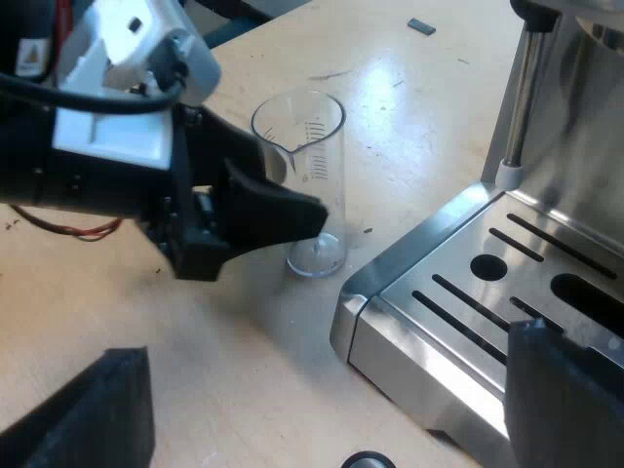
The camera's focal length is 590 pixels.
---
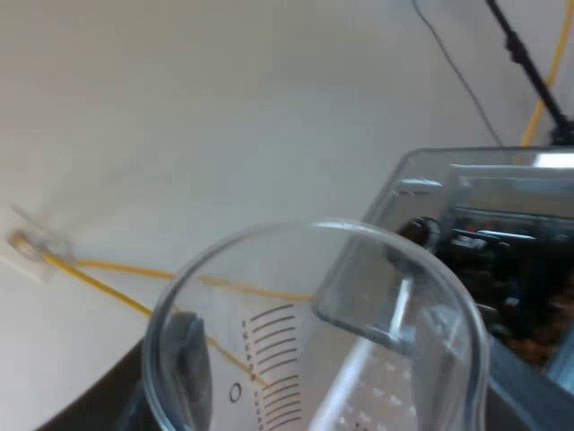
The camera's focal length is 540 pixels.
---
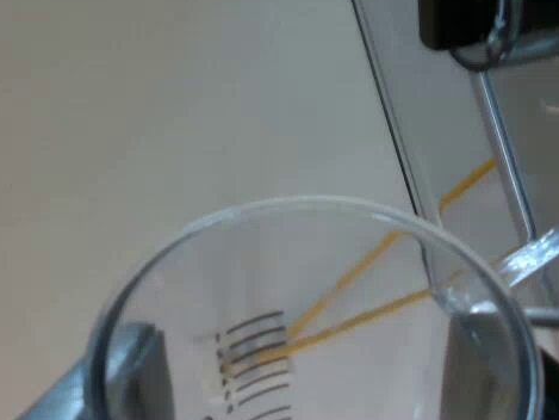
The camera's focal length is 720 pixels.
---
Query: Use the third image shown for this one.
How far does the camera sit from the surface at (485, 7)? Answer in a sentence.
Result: The depth at the surface at (485, 7) is 139 millimetres.
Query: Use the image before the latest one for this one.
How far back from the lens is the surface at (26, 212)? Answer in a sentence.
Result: The surface at (26, 212) appears at a camera distance of 863 millimetres.
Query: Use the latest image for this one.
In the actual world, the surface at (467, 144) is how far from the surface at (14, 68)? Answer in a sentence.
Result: A straight line from the surface at (467, 144) to the surface at (14, 68) would be 532 millimetres long.
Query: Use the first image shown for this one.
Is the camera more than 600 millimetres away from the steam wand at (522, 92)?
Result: no
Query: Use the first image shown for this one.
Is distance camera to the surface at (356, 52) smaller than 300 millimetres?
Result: no
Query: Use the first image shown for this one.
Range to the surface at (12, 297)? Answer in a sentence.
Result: The camera sees the surface at (12, 297) at a depth of 408 millimetres.
